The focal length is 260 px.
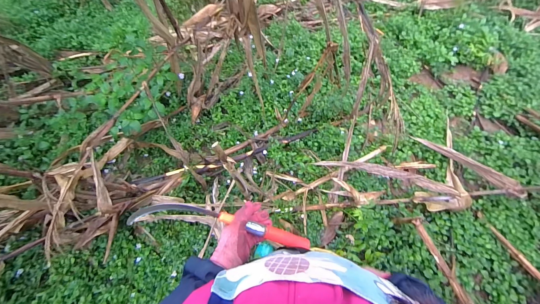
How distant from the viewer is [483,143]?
1.425 meters

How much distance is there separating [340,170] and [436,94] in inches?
35.78

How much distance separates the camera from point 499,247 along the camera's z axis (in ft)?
3.915

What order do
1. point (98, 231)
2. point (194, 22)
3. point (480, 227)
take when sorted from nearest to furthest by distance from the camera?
point (98, 231) → point (480, 227) → point (194, 22)

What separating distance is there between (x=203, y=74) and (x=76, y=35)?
44.05 inches

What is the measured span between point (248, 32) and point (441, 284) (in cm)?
132.5

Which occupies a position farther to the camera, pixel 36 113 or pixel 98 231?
pixel 36 113

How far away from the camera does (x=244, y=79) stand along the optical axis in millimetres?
1507

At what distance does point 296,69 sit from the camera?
1674 mm

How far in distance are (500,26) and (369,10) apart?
34.15 inches

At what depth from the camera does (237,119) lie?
59.98 inches

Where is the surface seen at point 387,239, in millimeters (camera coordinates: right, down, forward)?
(535, 398, 1172)

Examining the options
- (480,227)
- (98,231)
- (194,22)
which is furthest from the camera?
(194,22)

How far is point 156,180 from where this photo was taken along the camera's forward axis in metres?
1.264

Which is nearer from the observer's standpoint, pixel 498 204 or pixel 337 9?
pixel 337 9

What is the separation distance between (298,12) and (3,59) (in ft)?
6.137

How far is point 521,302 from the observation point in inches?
44.28

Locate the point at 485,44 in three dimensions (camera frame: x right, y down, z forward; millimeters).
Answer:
(1391, -692, 1658)

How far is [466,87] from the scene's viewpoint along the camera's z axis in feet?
5.317

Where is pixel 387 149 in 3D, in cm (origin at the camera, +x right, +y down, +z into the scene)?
(64.3, -1.2, 140.3)

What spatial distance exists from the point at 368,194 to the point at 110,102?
4.294 ft

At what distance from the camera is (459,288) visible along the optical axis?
0.947 meters

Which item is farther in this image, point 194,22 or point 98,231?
point 194,22
